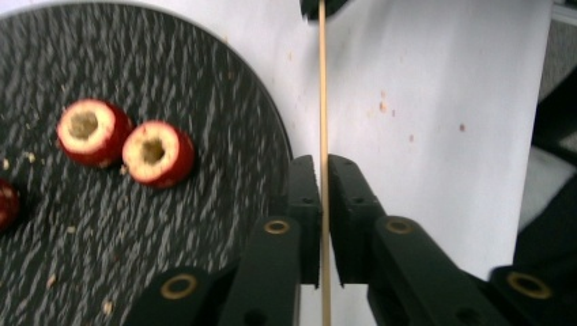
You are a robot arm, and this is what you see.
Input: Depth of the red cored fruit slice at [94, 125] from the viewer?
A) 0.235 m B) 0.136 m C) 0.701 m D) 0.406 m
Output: B) 0.136 m
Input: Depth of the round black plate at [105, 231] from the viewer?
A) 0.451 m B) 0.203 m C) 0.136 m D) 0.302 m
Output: C) 0.136 m
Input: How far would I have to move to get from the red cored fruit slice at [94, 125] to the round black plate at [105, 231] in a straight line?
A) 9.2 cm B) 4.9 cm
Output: B) 4.9 cm
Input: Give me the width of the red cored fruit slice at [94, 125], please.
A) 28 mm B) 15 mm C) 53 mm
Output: A) 28 mm
